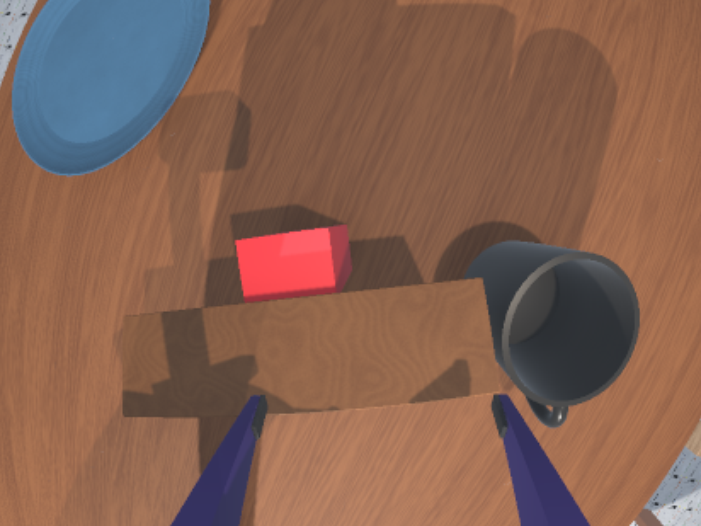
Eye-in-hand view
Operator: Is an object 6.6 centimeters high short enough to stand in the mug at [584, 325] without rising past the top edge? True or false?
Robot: True
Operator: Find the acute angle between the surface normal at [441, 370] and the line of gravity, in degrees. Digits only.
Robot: 26
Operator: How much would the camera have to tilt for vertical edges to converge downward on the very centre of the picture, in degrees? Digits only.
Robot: 7
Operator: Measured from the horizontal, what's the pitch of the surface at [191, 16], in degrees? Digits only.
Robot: 23
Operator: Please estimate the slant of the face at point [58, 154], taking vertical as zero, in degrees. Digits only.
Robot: 66
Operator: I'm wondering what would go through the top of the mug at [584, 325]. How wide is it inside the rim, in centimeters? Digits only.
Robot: 7.6
